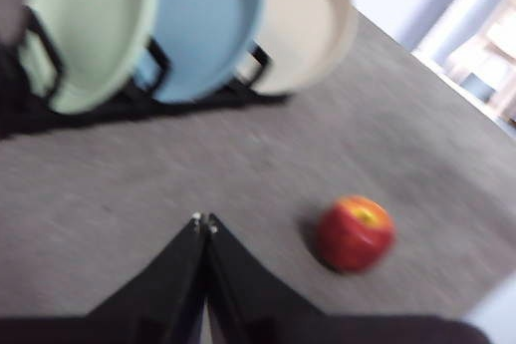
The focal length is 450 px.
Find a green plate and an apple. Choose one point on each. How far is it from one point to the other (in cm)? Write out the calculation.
Green plate: pixel (90, 7), depth ≈ 47.3 cm
Apple: pixel (354, 232), depth ≈ 41.8 cm
Offset in the image plane ≈ 34.1 cm
Depth offset = 47.3 − 41.8 = 5.5 cm
Total distance = √(offset in the image plane² + depth offset²) = √(34.1² + 5.5²) = 34.5 cm
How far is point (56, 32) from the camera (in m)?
0.500
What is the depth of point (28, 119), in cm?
42.6
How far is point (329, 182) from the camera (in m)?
0.553
